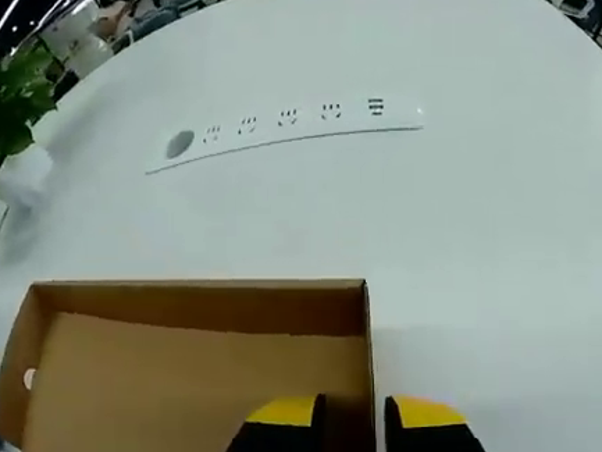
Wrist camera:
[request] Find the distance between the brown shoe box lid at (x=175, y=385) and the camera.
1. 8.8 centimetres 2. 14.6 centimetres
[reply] 2
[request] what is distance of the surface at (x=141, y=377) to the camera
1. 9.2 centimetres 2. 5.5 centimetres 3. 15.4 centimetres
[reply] 3
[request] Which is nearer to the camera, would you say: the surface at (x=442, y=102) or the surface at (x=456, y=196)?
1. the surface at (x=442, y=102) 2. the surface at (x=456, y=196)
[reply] 2
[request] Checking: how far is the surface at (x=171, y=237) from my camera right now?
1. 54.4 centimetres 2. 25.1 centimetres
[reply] 2
